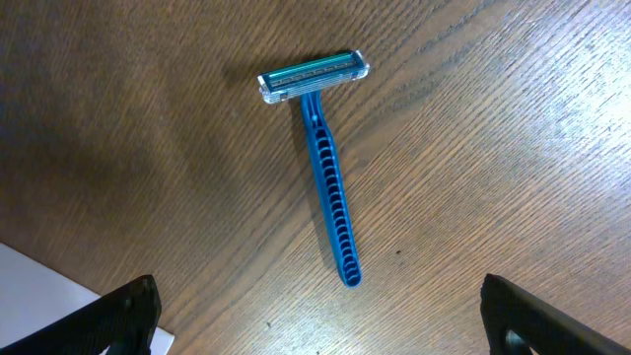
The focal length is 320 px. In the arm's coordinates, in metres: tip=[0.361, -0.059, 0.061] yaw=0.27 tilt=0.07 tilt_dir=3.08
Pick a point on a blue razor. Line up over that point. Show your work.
Blue razor: at (299, 80)
Where the gripper would land: (322, 200)
Gap right in the picture: about -0.010 m
Gap up in the picture: about 0.056 m
Picture right, in the arm's axes = (cos(yaw), sin(yaw)) = (cos(0.27), sin(0.27)) = (0.964, 0.267)
Picture up, in the arm's axes = (-sin(yaw), cos(yaw)) = (-0.267, 0.964)
Move = gap right * picture right + gap up * picture up = -0.010 * (0.964, 0.267) + 0.056 * (-0.267, 0.964) = (-0.025, 0.051) m
Goal = tip + move = (0.361, -0.059) + (-0.025, 0.051) = (0.336, -0.008) m
Length of the move = sqrt((-0.025)^2 + 0.051^2) = 0.057 m
Lined up before moving (within 0.02 m)? 0.057 >= 0.02, so no
